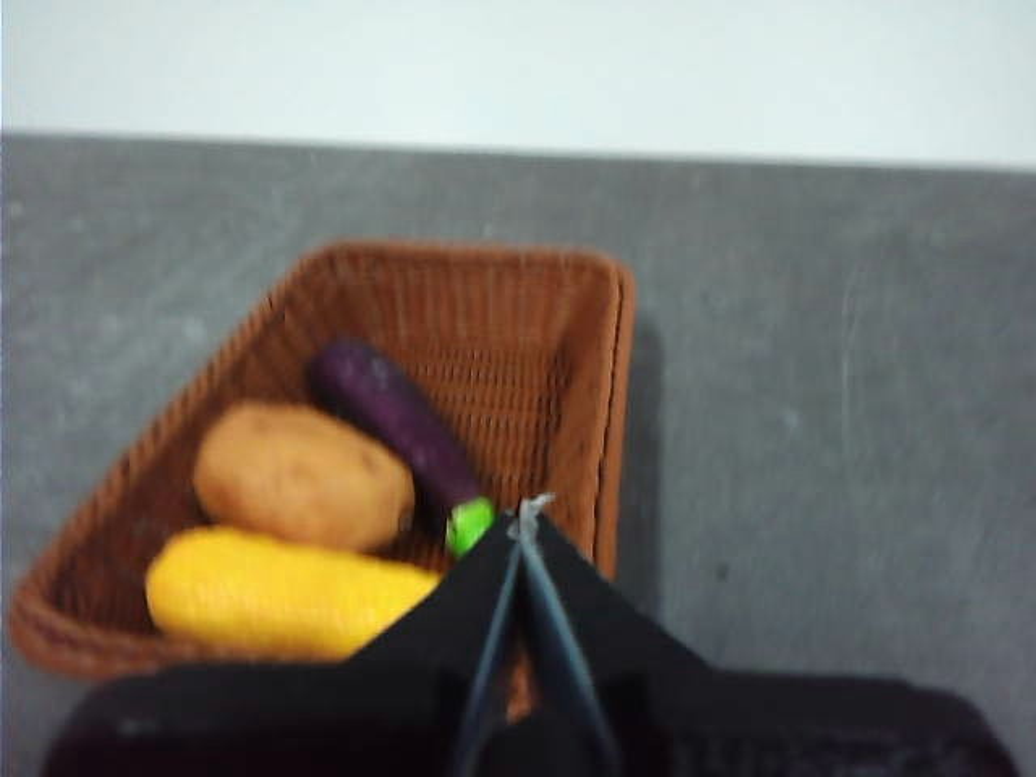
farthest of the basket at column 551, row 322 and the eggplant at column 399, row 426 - the basket
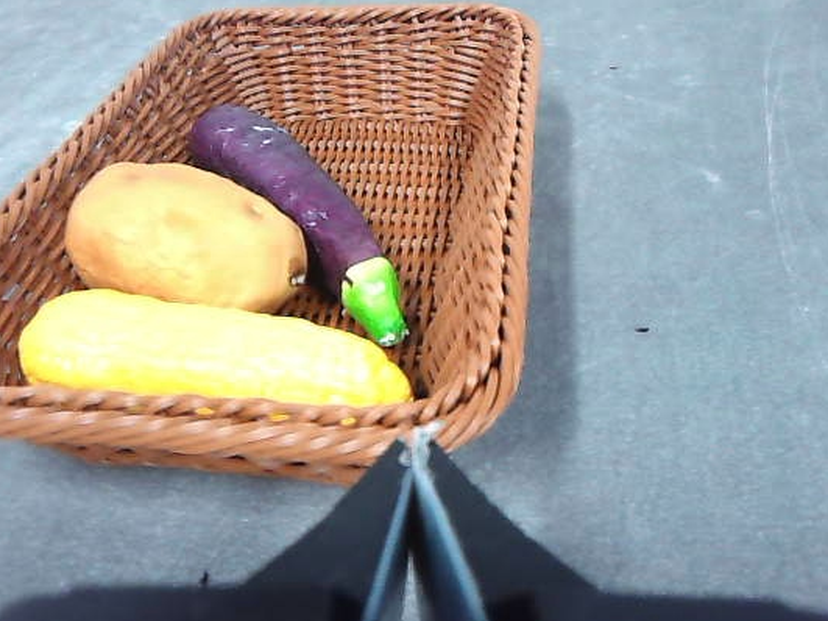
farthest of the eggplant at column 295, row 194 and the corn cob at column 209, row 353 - the eggplant
